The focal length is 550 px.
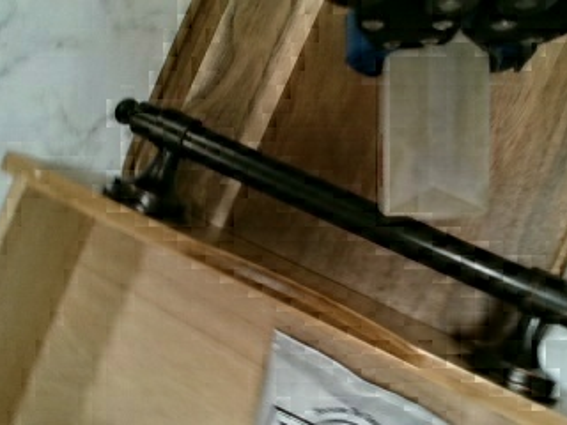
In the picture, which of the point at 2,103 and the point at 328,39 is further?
the point at 2,103

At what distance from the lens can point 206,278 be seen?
1.253 feet

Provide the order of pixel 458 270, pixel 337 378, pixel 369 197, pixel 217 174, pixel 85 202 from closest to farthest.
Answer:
1. pixel 458 270
2. pixel 85 202
3. pixel 337 378
4. pixel 369 197
5. pixel 217 174

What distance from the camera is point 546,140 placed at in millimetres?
343

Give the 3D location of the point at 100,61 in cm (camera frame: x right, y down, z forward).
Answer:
(-14.4, -11.9, 44.1)

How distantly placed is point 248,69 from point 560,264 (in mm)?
249

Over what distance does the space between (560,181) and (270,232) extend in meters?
0.196

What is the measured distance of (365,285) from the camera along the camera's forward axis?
14.58 inches

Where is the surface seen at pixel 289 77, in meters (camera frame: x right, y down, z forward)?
(0.004, -0.096, 0.388)

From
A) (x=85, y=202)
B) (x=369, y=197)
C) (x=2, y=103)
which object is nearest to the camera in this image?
(x=85, y=202)

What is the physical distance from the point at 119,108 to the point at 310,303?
166 millimetres

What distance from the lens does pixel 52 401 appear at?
0.405 m

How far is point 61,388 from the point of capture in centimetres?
40.4

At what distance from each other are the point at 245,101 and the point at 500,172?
183 millimetres

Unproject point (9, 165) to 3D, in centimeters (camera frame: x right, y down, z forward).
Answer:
(-15.4, -2.7, 32.1)

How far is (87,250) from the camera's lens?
0.405 m

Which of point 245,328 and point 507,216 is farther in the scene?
point 245,328

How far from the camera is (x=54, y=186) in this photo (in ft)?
1.027

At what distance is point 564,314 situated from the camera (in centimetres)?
26.8

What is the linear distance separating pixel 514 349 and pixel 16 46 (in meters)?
0.434

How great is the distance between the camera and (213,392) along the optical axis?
37.6 cm

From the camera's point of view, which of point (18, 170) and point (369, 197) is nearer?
point (18, 170)

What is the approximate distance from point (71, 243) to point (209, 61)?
16.2 cm
